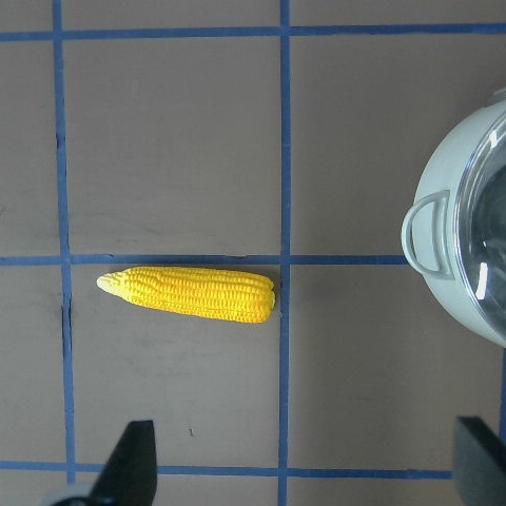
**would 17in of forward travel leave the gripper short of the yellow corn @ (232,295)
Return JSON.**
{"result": false}

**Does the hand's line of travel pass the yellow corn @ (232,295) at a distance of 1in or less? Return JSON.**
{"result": false}

